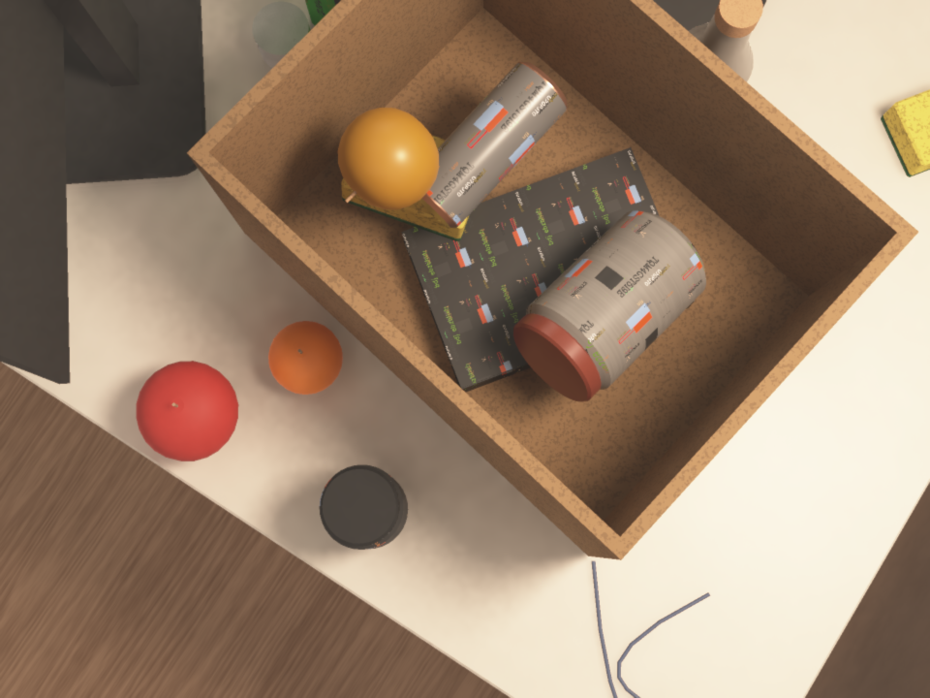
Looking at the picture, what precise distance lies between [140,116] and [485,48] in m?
0.306

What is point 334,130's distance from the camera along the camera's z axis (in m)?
1.009

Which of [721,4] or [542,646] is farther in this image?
[542,646]

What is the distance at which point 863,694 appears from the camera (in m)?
1.143

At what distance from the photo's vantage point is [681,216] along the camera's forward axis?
3.454 feet

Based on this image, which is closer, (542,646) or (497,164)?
(497,164)

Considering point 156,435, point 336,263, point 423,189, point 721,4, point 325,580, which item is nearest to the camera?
point 721,4

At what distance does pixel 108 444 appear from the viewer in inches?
64.84

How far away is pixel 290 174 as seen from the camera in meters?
1.003

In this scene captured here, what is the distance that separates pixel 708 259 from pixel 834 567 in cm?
27.7

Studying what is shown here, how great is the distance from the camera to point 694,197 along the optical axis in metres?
1.055

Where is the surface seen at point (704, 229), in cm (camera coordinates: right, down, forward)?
(20.6, -10.3, 105.1)

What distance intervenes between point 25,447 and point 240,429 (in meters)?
0.741

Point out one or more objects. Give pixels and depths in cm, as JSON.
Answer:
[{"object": "jar", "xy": [363, 507], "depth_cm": 91.9}, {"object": "can", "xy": [493, 142], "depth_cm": 93.2}]

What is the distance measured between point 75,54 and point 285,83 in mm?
311

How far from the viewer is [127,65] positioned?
1027mm

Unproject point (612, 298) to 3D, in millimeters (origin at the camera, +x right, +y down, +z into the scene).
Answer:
(109, -38, 908)

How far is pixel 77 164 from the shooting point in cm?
105.4
